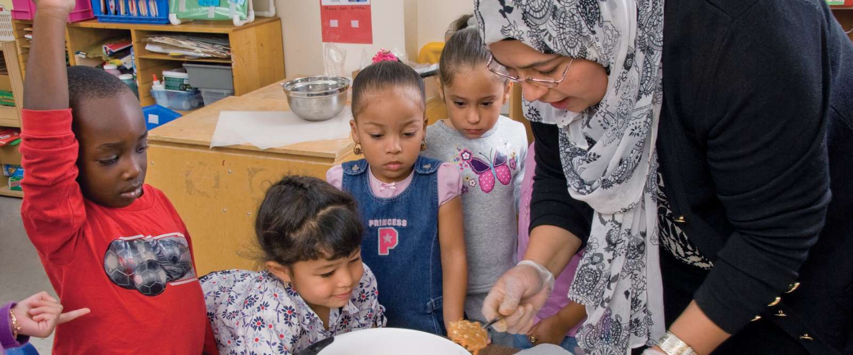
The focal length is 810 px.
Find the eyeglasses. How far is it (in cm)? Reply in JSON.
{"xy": [530, 80], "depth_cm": 125.5}
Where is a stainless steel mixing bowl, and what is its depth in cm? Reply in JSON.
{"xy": [316, 96], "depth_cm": 217.5}
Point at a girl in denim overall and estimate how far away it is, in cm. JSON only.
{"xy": [403, 201], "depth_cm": 164.9}
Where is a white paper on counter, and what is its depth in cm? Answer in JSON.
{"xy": [275, 128], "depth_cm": 218.4}
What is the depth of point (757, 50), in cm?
108.8
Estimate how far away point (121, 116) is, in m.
1.39
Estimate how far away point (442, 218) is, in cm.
165.2
